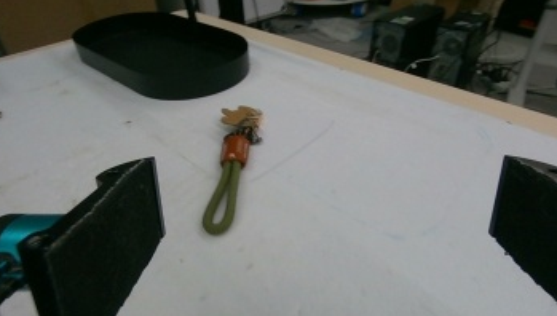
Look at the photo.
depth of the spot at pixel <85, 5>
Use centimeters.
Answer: 178.7
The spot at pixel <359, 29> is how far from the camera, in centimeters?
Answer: 259.0
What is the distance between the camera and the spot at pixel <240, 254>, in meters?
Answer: 0.225
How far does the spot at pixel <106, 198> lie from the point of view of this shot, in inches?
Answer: 2.7
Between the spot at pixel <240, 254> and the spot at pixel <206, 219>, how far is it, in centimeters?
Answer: 3.6
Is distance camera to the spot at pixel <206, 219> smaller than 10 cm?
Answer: No.
